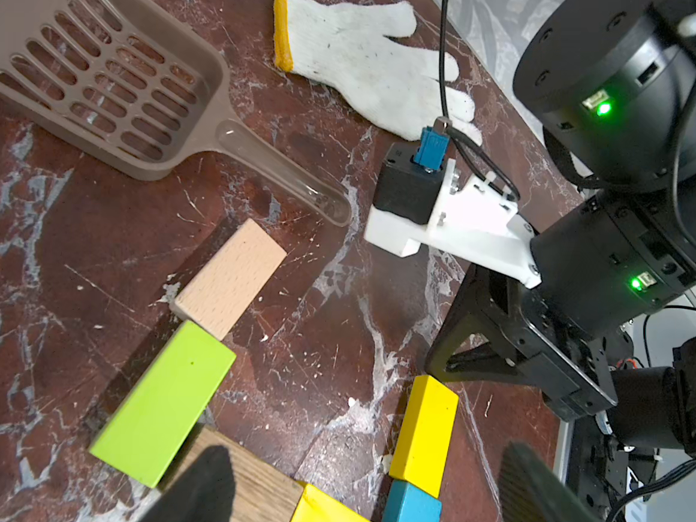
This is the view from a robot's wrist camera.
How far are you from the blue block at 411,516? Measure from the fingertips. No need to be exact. 171 millimeters.
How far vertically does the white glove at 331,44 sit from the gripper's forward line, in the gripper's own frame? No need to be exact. Just 71 millimeters up.
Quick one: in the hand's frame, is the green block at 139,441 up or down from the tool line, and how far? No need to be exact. It's 60 millimeters down.
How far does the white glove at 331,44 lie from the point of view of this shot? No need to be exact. I'd estimate 318 millimeters.
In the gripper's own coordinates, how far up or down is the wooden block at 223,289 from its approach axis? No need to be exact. The gripper should go 29 millimeters down.
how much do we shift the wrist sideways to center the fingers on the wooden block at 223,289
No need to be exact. It comes to 74 millimeters to the left.
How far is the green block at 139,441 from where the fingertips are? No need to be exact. approx 124 millimeters
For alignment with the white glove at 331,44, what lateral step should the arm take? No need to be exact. From here, 28 millimeters to the left.
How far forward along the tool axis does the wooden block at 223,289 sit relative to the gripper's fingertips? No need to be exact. Around 112 millimeters to go.
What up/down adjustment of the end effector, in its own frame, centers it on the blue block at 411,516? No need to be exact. Move the gripper 151 millimeters down.
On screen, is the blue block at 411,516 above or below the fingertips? In the camera image, the blue block at 411,516 is below the fingertips.
